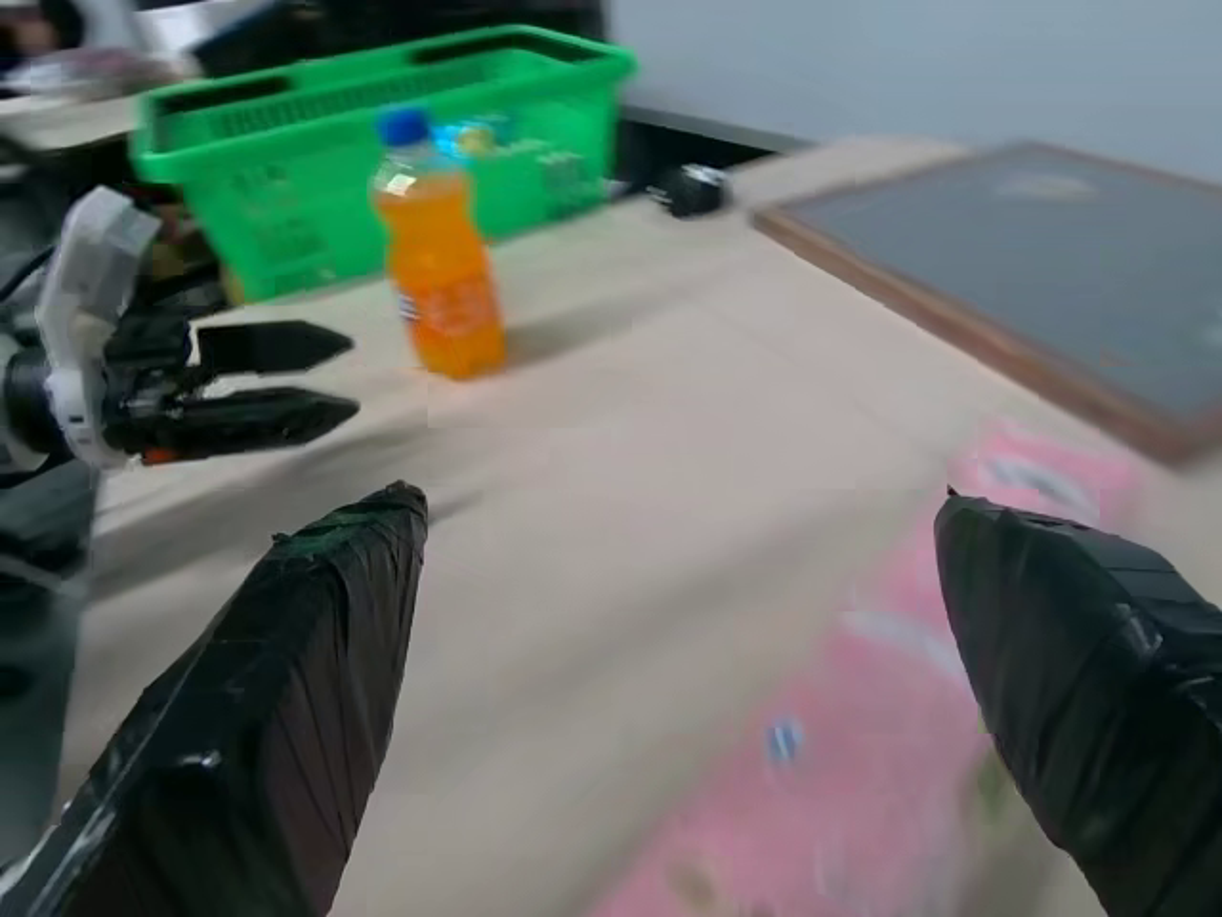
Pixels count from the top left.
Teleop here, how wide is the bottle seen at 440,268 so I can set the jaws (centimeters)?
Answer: 5.3cm.
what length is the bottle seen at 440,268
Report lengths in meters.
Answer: 0.154m.
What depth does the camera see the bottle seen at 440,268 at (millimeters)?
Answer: 431mm.
